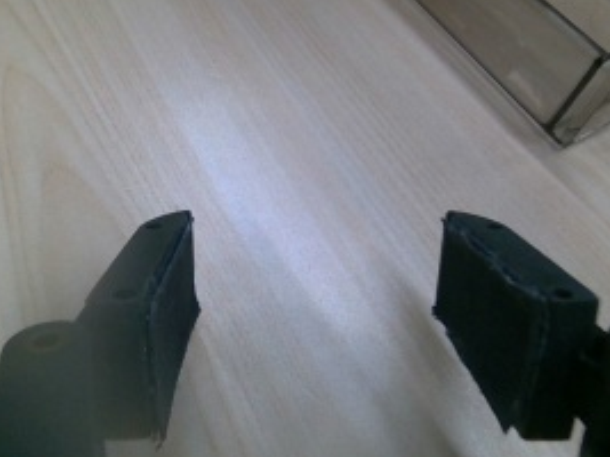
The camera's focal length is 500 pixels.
> How far into the scene is point x=341, y=158, counting from the camera, in cm?
about 13.5 cm
> Find the depth of point x=410, y=293. (in cm)
about 11.8 cm
> From the camera, how far is point x=503, y=142, in cm?
about 14.0 cm
> What depth would a depth sensor at the camera report for point x=435, y=172, in cm?
about 13.5 cm
